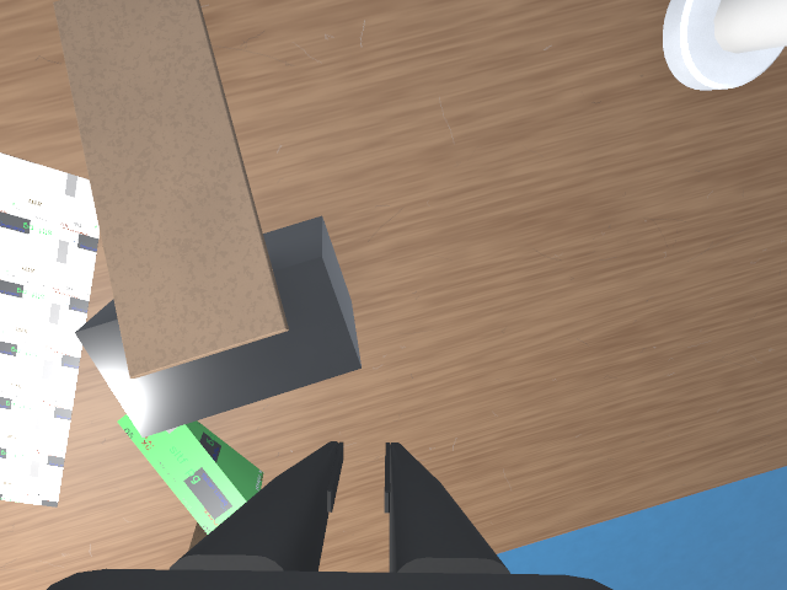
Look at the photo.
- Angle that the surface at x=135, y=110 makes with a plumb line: 57 degrees
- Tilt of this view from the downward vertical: 23 degrees
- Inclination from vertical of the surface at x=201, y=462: 69 degrees
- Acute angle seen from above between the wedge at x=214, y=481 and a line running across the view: 53 degrees
